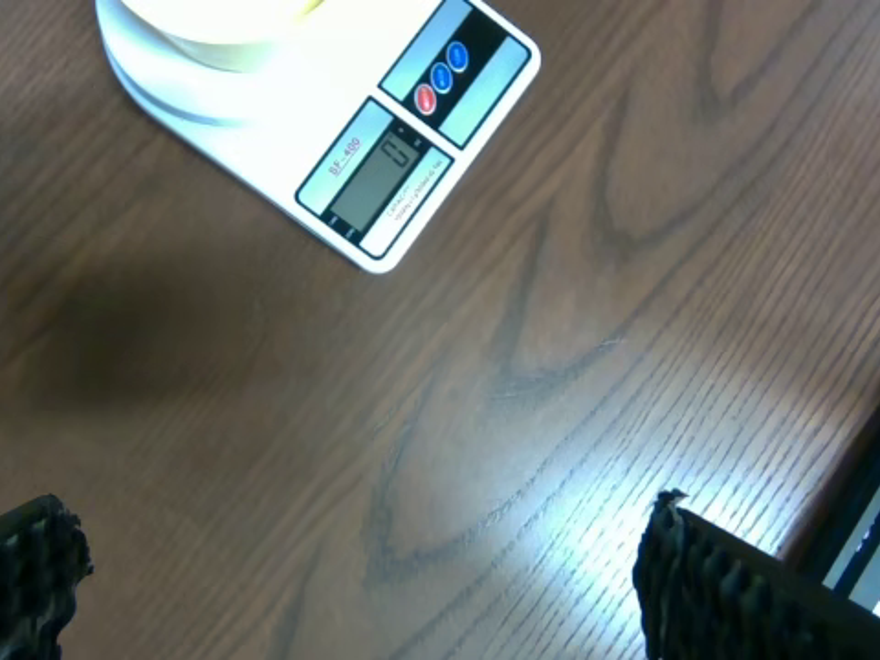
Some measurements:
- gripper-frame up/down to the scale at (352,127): up by 1.2 in
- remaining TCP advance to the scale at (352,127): 9.8 in
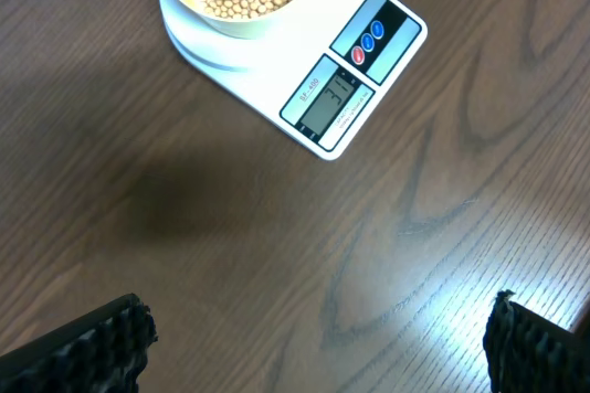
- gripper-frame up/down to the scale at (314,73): up by 1.2 in
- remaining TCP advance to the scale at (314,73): 9.8 in
